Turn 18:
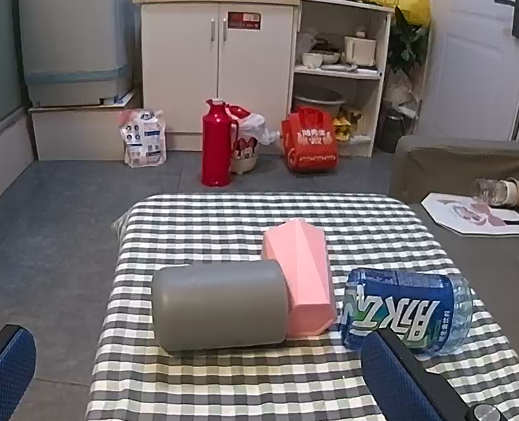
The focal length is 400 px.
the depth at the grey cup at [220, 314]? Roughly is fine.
Roughly 0.3 m from the viewpoint.
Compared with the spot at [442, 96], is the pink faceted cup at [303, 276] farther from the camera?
No
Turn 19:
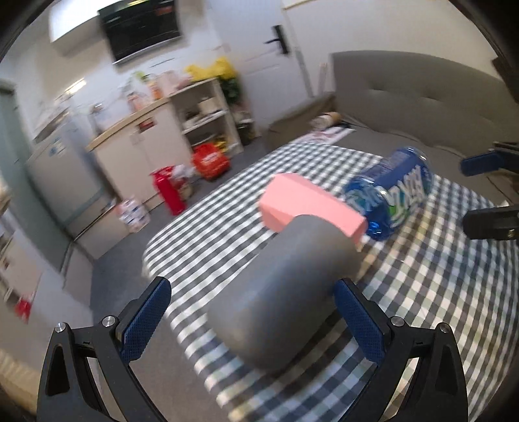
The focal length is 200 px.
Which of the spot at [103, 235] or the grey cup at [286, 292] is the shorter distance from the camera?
The grey cup at [286, 292] is nearer the lens.
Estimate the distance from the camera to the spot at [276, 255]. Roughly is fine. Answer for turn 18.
Somewhere near 0.4 m.
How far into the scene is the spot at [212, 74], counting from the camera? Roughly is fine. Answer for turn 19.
Close to 1.5 m.
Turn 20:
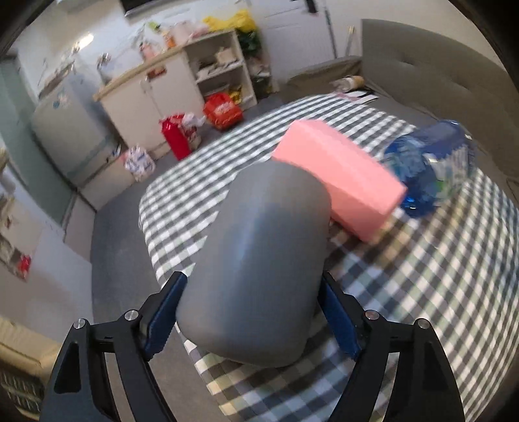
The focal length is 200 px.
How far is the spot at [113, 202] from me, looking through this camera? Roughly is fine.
About 1.3 m.
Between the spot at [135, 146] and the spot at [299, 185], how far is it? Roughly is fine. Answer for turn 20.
They're about 1.6 m apart.
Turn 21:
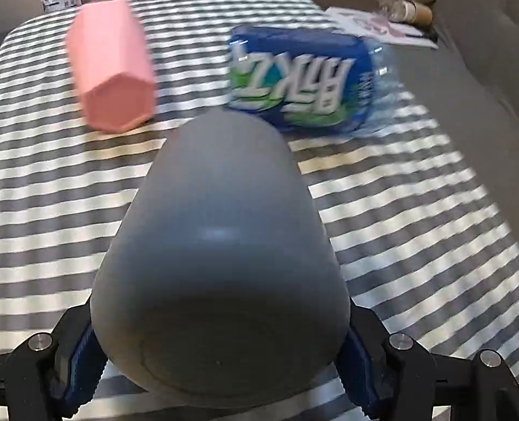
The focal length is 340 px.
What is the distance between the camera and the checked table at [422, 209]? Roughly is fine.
It's about 0.2 m away.
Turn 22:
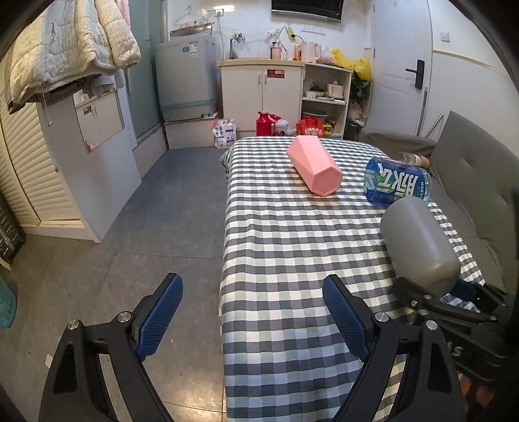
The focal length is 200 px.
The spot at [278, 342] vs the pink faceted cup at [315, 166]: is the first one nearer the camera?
Yes
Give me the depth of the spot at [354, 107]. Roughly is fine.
Estimated at 1.7 m.
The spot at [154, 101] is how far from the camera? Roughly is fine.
Depth: 1.4 m.
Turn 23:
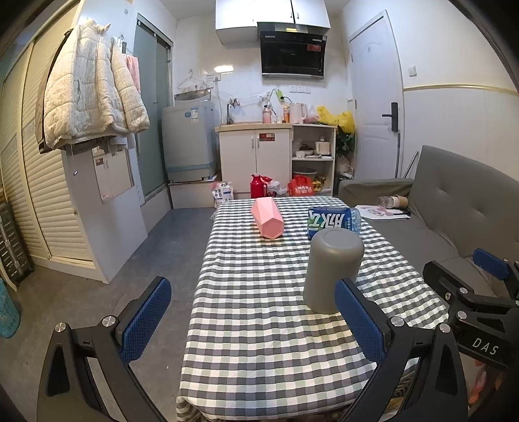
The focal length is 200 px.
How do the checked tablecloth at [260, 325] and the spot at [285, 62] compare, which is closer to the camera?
The checked tablecloth at [260, 325], by the look of it.
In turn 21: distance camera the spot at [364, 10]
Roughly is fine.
Depth: 0.9 m.
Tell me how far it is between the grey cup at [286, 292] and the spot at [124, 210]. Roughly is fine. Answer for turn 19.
It comes to 1.6 m.
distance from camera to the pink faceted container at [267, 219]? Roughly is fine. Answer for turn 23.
0.4 m or so.
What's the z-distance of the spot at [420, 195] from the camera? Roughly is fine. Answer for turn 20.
It's about 0.1 m away.
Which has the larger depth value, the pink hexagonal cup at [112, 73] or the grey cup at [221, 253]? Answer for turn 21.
The pink hexagonal cup is deeper.
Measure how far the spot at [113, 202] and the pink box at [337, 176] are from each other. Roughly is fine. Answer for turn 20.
~1.7 m
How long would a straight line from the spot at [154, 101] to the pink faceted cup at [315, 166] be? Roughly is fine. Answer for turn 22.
1.8 m
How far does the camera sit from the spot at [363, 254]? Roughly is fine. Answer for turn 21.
The camera is 0.2 m from the spot at [363, 254].
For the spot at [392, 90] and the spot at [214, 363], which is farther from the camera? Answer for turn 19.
the spot at [392, 90]
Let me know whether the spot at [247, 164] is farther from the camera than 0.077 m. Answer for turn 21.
Yes
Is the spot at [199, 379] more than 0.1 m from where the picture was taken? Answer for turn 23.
Yes
